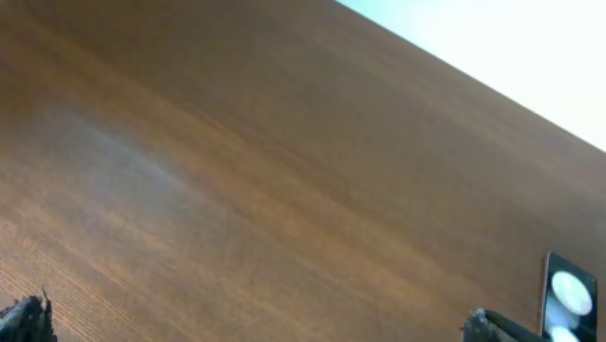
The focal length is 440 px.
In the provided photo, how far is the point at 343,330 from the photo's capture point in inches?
17.91

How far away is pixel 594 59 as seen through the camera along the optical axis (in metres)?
0.74

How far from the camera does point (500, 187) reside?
674 mm

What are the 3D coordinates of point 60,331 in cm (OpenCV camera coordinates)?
(-20.7, 13.7, 35.9)

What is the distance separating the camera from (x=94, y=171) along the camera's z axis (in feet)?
1.50

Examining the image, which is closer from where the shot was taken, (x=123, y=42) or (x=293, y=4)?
(x=123, y=42)

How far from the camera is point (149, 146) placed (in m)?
0.50

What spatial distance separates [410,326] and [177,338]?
0.812ft

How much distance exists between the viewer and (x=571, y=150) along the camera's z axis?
79.8 centimetres

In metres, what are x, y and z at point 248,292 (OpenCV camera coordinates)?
(-0.055, 0.122, 0.441)

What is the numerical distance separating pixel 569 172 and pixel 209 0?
2.136ft

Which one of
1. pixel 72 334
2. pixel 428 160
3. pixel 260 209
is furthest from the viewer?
pixel 428 160

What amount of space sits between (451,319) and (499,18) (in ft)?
1.65

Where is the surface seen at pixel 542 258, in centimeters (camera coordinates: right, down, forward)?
(32.0, 11.7, 61.7)

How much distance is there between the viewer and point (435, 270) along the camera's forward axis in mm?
540

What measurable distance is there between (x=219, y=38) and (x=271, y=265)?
14.20 inches

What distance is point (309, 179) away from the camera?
0.55m

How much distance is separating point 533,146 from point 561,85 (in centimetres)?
11.9

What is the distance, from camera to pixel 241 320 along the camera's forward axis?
42.2 cm

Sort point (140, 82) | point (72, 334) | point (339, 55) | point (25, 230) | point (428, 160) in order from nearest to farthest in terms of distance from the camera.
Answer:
point (72, 334), point (25, 230), point (140, 82), point (428, 160), point (339, 55)

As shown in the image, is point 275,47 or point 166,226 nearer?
point 166,226

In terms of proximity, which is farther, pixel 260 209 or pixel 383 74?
pixel 383 74

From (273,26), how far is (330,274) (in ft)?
1.39
